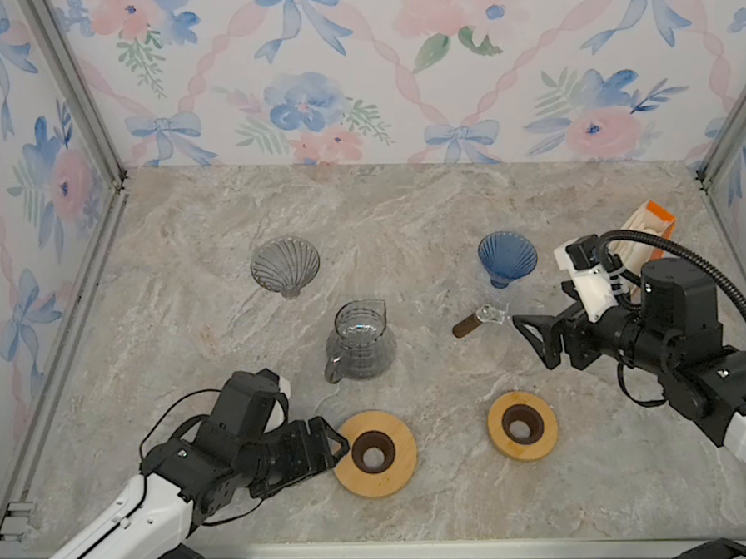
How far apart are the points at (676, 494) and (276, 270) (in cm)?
67.5
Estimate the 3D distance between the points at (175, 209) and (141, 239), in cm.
8.6
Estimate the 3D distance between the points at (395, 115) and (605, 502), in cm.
72.8
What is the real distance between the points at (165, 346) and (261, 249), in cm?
21.4
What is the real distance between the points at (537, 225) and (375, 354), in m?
0.426
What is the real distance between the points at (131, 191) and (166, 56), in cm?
28.8
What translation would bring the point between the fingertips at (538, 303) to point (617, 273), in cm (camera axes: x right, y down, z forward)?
5.2, -4.6, -13.0
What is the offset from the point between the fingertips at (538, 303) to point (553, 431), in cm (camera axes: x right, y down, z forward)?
4.2, 19.0, 8.1
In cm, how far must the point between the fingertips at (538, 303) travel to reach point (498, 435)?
21.3
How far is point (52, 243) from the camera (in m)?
1.053
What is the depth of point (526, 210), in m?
1.176
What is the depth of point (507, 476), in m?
0.862
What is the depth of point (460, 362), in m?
0.974
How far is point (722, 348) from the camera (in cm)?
61.6
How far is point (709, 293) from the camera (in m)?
0.590
